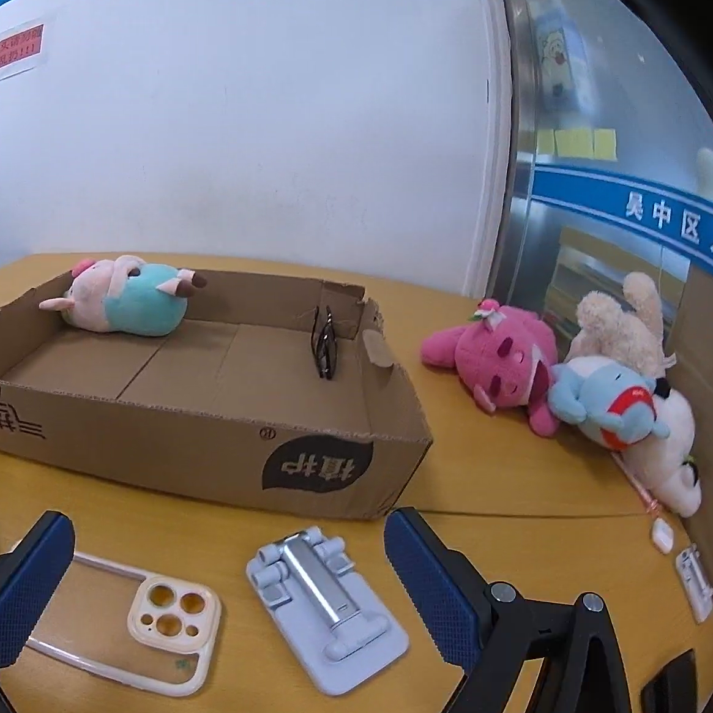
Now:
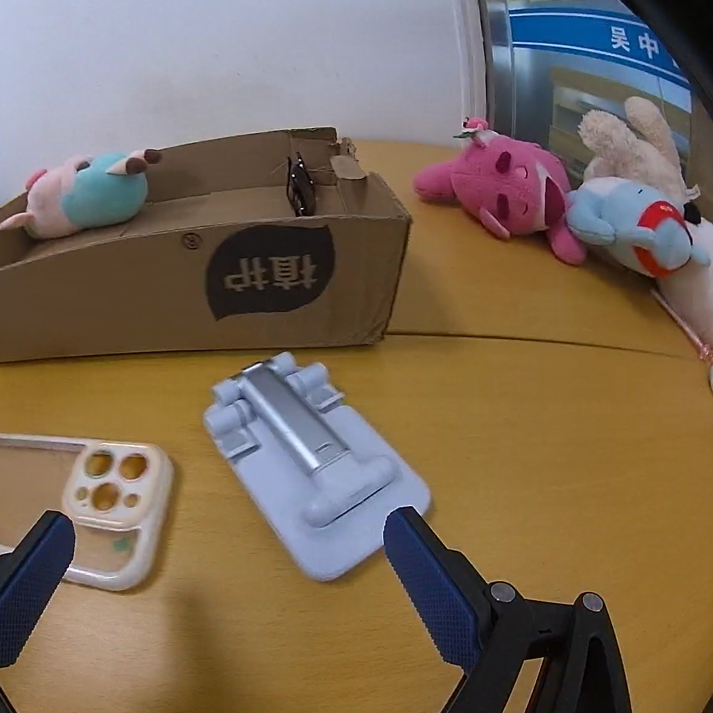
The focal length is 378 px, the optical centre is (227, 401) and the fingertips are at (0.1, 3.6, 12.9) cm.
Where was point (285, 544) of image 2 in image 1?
[307, 670]
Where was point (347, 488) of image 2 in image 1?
[357, 636]
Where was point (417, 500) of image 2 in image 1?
[400, 646]
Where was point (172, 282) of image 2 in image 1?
[238, 456]
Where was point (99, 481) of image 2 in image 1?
[162, 611]
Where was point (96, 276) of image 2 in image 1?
[170, 434]
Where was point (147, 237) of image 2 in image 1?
[228, 420]
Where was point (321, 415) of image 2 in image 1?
[339, 579]
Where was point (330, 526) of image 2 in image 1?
[342, 660]
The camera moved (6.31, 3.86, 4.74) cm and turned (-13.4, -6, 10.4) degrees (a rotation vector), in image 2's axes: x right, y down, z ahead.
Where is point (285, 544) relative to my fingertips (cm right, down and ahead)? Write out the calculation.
In image 1: (307, 670)
Lens distortion: too large to triangulate
Depth ≈ 13.9 cm
Right of the camera ≈ 2.3 cm
Down from the camera ≈ 5.6 cm
Offset = (right, down, depth) − fingertips = (2.3, 5.6, 13.9) − (0.1, 3.6, 12.9) = (2.2, 2.0, 1.0) cm
If I closed now, would that point be between the fingertips? no
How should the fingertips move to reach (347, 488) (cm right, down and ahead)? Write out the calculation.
In image 1: (357, 636)
Lens distortion: too large to triangulate
Depth ≈ 13.7 cm
Right of the camera ≈ 4.6 cm
Down from the camera ≈ 3.3 cm
Offset = (right, down, depth) − fingertips = (4.6, 3.3, 13.7) − (0.1, 3.6, 12.9) = (4.5, -0.3, 0.8) cm
If I closed now, would that point be between the fingertips? maybe
